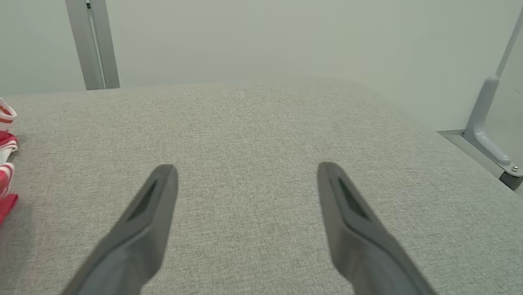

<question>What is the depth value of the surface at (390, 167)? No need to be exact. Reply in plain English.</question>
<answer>The estimated depth of the surface at (390, 167) from the camera is 35 centimetres.</answer>
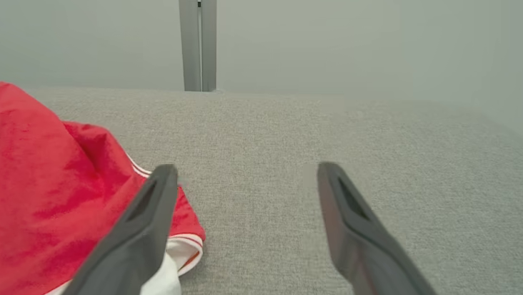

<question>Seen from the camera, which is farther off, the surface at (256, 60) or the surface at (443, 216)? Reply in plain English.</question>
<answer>Seen from the camera, of the surface at (256, 60) and the surface at (443, 216) the further one is the surface at (256, 60).</answer>
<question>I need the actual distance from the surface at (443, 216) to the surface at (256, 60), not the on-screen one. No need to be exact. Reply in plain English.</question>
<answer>Measured point to point, the surface at (443, 216) and the surface at (256, 60) are 50 centimetres apart.</answer>
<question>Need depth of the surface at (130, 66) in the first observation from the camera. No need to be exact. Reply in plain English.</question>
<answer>Along the camera's viewing axis, the surface at (130, 66) in the first observation is 70 centimetres out.</answer>
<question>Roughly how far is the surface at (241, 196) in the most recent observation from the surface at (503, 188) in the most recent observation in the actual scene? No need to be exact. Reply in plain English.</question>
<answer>The surface at (241, 196) in the most recent observation and the surface at (503, 188) in the most recent observation sit about 24 centimetres from each other.</answer>
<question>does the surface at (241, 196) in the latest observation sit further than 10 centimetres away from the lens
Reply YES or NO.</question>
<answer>YES</answer>
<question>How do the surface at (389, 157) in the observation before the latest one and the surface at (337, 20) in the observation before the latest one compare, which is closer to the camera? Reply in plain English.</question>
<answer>Of the two, the surface at (389, 157) in the observation before the latest one and the surface at (337, 20) in the observation before the latest one, the one nearest the camera is the surface at (389, 157) in the observation before the latest one.</answer>
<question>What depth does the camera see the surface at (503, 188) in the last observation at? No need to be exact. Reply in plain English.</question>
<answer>The depth of the surface at (503, 188) in the last observation is 34 centimetres.</answer>
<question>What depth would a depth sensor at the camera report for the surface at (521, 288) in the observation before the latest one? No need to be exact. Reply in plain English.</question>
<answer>The photo places the surface at (521, 288) in the observation before the latest one at a depth of 25 centimetres.</answer>
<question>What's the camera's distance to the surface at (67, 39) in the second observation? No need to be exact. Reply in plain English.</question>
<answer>The surface at (67, 39) in the second observation lies at roughly 66 centimetres from the camera.</answer>
